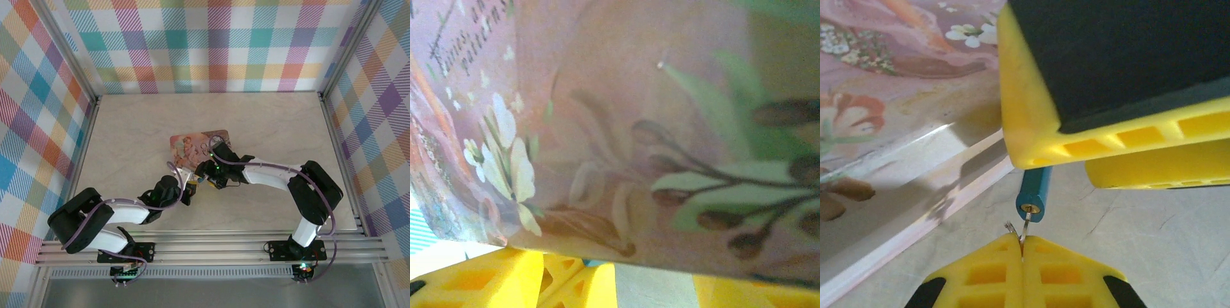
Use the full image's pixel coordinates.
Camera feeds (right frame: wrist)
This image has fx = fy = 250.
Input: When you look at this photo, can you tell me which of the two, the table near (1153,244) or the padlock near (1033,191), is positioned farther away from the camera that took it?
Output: The table.
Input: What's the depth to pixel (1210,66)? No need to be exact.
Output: 29 millimeters.
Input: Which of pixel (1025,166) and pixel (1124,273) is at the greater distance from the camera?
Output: Pixel (1124,273).
